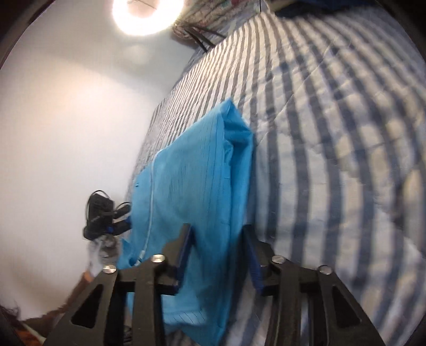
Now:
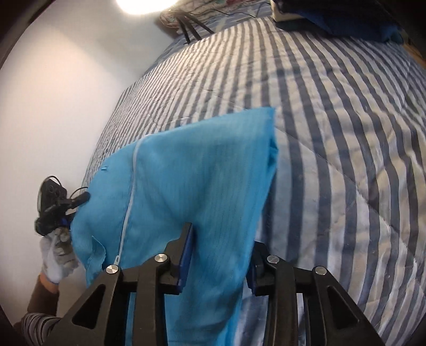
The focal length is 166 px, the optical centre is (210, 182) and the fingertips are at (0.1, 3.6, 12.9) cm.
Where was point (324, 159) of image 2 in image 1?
[337, 164]
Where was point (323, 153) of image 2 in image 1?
[333, 156]
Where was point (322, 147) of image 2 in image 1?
[331, 148]
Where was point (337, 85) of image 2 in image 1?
[345, 65]
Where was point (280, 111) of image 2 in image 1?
[284, 112]
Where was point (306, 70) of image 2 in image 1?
[309, 57]
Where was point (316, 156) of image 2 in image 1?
[327, 163]
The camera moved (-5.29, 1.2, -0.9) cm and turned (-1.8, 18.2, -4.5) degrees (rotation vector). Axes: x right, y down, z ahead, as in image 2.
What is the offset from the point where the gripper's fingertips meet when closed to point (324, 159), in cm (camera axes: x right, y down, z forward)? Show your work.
Same point in image 1: (337, 164)
Lens distortion: too large to triangulate
Depth by eye ~ 13.2 cm
Right of the camera ~ 11.1 cm
Down from the camera ~ -2.3 cm
Offset = (right, down, depth) - fingertips = (11.1, -2.3, 13.2) - (0.1, 3.6, 12.9) = (11.0, -5.9, 0.3) cm
Would closing now pinch that exact spot? no
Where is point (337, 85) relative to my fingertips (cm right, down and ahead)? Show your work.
Same point in image 1: (345, 65)
Lens distortion: large, but it mostly cancels out here
With the camera's turn undone = (345, 65) rotated by (1.8, -18.2, 4.5) degrees = (282, 86)
Disparity in x = 282 - 337 = -55 px
Pixels from centre = 282 - 210 = 72 px
Depth = (focal length * move right - pixels from centre * move ahead) / disparity = (166 * (-5.29) - 72 * (-0.9)) / (-55) = (-878.14 - (-64.8)) / (-55) = -813.34 / (-55) = 14.8 cm
Right of the camera ~ 17.6 cm
Down from the camera ~ -13.6 cm
Offset = (right, down, depth) - fingertips = (17.6, -13.6, 14.8) - (0.1, 3.6, 12.9) = (17.5, -17.2, 1.9) cm
Would closing now pinch that exact spot? no
